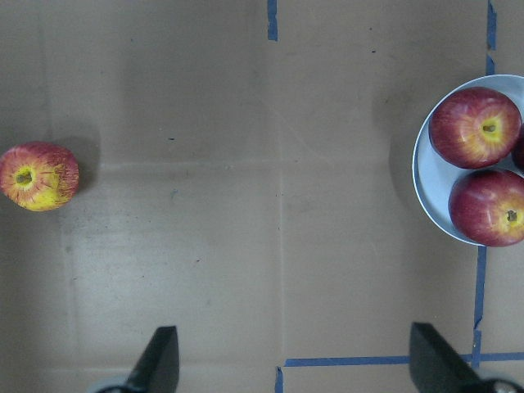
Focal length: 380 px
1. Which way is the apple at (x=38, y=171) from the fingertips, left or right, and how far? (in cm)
22.7 centimetres to the left
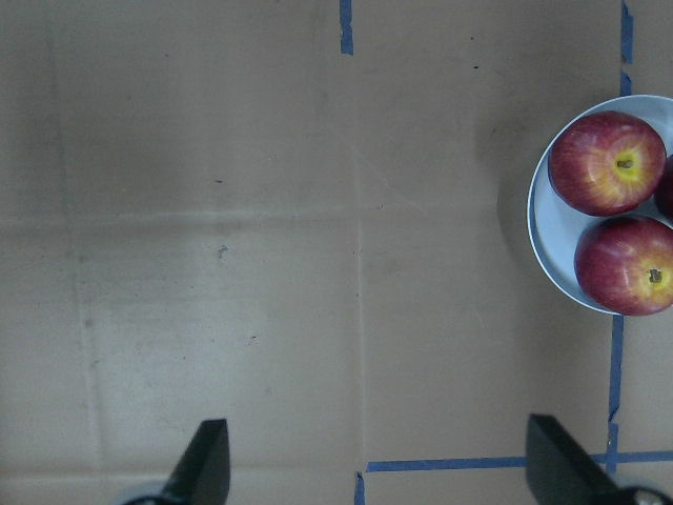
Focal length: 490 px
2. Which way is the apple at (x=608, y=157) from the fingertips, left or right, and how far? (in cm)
18.0 centimetres to the right
